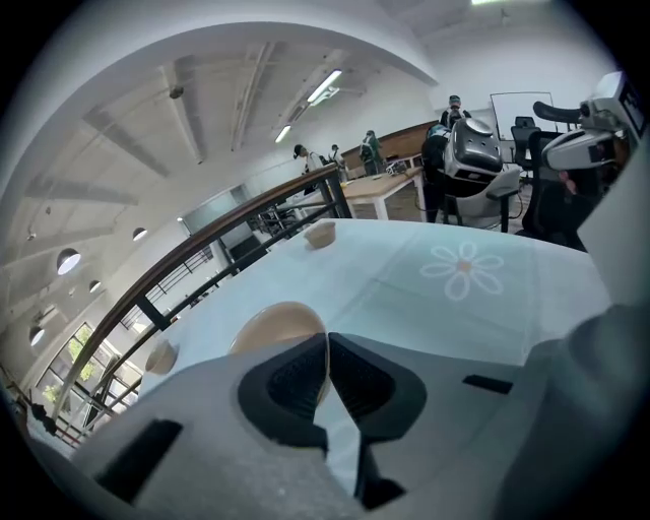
depth of pixel (371,355) ... 6.7 centimetres.
deeper of pixel (252,303) and pixel (368,184) ... Pixel (368,184).
pixel (229,236) distance from lens ... 579.2 centimetres.
deeper of pixel (404,340) and pixel (337,182) ... Pixel (337,182).
pixel (358,356) depth estimate ... 6.9 centimetres.
